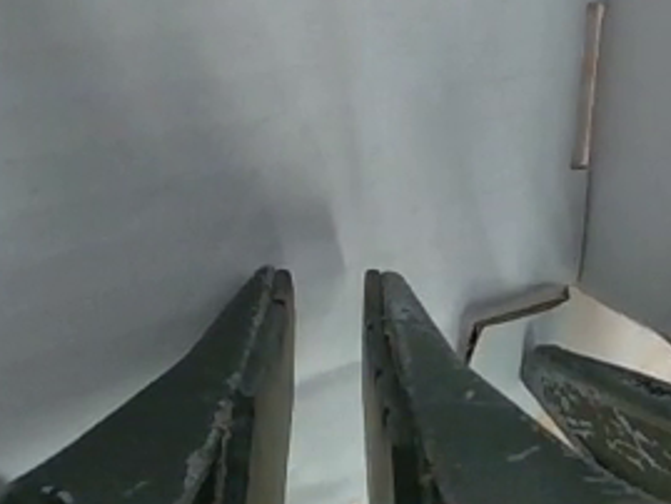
What's the range from the camera to point (642, 128)? 18.5 cm
Point (582, 118) — depth? 19.0 cm
Compute the depth of point (225, 402) in camera coordinates. 9.7 cm
